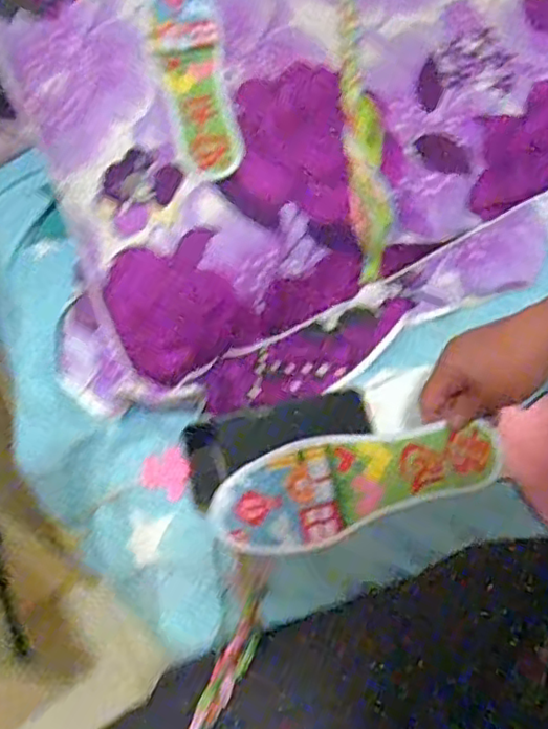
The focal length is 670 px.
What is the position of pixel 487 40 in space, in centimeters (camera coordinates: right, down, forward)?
(21.5, -32.7, 62.5)

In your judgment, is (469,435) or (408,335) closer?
(469,435)

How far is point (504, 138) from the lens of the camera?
62.9 centimetres

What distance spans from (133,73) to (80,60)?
5.3 centimetres

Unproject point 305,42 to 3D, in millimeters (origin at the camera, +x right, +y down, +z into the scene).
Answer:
(29, -310, 609)

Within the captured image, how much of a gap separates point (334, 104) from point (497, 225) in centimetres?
20.4

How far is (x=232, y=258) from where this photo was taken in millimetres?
581

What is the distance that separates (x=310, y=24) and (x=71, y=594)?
755 millimetres

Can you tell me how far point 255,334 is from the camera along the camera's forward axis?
602 millimetres

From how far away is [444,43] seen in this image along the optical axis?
24.33 inches

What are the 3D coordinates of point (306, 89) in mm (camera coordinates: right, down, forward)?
(29, -252, 588)

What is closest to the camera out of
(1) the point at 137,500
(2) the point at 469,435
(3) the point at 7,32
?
(2) the point at 469,435

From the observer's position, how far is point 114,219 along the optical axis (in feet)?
1.933

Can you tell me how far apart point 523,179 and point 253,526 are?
43.5 centimetres

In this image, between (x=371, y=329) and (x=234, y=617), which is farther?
(x=371, y=329)

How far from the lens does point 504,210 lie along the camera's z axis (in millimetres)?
641

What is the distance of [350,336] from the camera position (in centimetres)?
62.4

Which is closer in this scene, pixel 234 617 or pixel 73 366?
pixel 234 617

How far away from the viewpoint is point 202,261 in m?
0.578

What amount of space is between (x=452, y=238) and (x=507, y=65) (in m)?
0.186

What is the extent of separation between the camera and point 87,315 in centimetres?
61.9

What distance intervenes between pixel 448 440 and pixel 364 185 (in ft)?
0.818

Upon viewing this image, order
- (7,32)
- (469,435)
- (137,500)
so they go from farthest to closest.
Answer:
(7,32) > (137,500) > (469,435)
